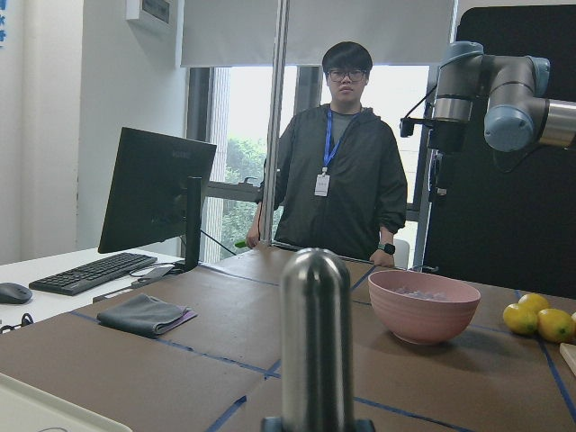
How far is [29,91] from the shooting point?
2.199 meters

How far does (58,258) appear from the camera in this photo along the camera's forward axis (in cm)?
145.9

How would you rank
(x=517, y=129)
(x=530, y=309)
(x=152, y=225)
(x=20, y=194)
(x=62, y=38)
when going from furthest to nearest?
(x=20, y=194), (x=62, y=38), (x=152, y=225), (x=530, y=309), (x=517, y=129)

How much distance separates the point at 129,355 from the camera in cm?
60.5

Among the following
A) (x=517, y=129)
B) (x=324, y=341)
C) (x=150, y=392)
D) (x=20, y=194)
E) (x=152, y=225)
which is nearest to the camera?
(x=324, y=341)

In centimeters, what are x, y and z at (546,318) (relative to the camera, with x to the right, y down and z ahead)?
(49.5, 19.1, 80.1)

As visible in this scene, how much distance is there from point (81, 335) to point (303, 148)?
1.223 meters

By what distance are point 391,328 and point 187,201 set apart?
0.749m

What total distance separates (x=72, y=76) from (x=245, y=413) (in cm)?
216.7

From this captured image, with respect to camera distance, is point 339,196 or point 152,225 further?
point 339,196

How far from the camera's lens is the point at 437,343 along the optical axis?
2.449 feet

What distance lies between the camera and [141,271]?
1.383m

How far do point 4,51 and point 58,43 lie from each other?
265 mm

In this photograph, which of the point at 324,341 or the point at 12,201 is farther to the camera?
the point at 12,201

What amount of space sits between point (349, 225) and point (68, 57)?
5.470 feet

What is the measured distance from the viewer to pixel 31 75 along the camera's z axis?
218.2 cm

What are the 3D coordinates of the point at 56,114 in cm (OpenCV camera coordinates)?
(-121.0, -54.1, 217.7)

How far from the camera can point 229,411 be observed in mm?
492

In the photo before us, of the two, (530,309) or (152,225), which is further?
(152,225)

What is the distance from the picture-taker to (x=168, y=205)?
4.122 ft

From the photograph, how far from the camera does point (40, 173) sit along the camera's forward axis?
224.5cm

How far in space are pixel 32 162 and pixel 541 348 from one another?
7.960ft

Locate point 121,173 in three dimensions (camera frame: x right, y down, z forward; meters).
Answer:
(-0.404, -0.110, 1.016)
